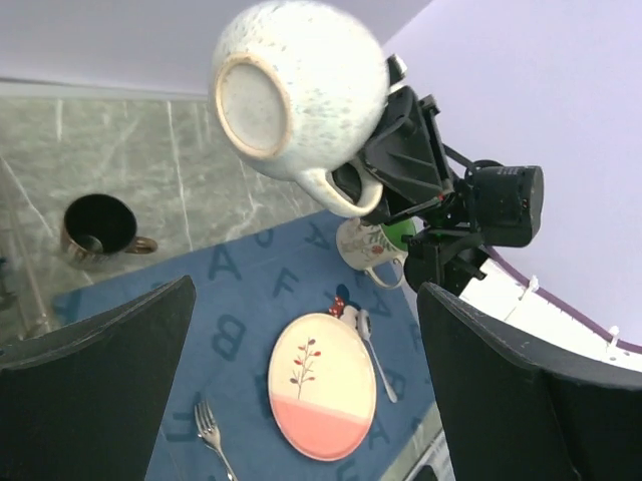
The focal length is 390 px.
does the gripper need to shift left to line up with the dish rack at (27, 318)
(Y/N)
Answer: Y
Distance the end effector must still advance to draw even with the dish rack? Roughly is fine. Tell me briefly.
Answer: Roughly 4 inches.
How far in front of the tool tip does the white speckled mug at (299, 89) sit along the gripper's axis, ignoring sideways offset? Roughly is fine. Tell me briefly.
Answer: Approximately 4 inches.
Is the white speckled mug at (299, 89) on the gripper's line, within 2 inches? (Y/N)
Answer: Y
